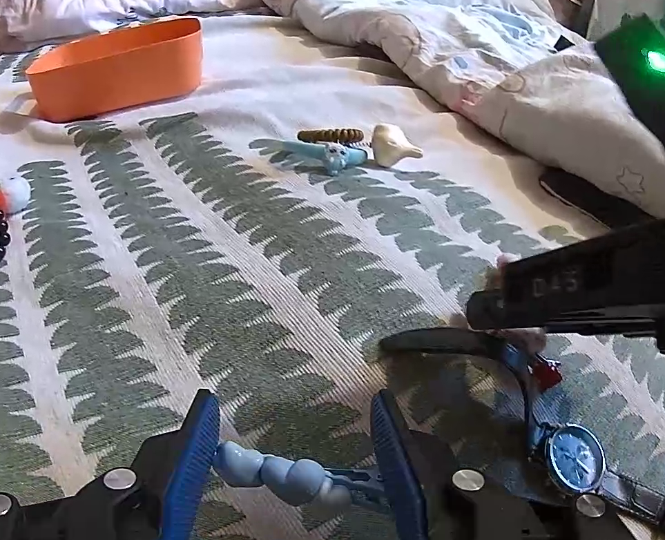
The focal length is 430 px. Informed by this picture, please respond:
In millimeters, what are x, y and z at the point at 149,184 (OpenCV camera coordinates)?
(-136, -66, 296)

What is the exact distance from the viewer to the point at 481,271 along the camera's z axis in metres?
0.238

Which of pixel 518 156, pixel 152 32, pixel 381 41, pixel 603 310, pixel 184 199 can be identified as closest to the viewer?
pixel 603 310

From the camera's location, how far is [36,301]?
0.199 meters

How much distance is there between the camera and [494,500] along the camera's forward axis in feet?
0.220

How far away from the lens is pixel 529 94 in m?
0.378

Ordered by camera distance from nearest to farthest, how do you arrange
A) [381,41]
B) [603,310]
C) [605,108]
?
[603,310], [605,108], [381,41]

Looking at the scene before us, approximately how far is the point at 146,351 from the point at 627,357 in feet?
0.881

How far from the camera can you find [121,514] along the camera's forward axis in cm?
6.1

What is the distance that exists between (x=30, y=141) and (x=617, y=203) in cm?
58.7

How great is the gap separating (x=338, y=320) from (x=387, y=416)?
10.0cm

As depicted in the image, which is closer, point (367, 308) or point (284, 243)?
point (367, 308)

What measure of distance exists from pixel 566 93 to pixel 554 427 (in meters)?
0.337

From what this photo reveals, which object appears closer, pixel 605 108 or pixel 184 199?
pixel 184 199

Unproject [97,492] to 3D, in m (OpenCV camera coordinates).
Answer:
(-0.043, 0.042, 0.063)

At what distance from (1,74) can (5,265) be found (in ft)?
1.804

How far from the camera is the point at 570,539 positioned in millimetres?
57

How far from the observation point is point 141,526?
0.197 ft

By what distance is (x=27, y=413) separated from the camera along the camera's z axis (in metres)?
0.151

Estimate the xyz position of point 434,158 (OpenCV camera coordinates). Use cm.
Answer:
(9.0, -9.7, 35.7)

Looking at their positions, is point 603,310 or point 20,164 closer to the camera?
point 603,310

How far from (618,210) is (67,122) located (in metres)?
0.574

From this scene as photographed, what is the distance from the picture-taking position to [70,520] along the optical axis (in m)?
0.054
